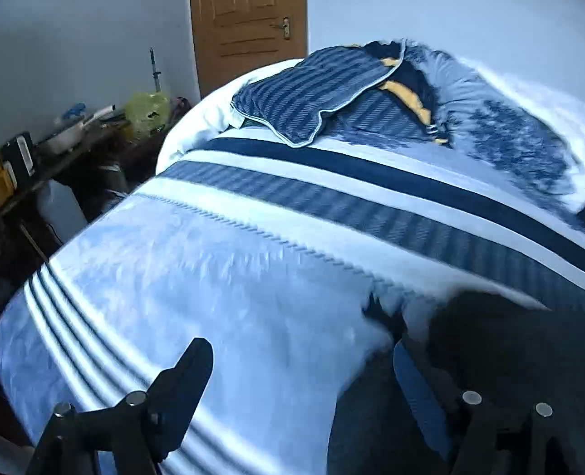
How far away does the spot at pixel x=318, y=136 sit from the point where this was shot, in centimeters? Around 72.8 cm
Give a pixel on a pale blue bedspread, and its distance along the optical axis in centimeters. x=192, y=287, 31.9 cm
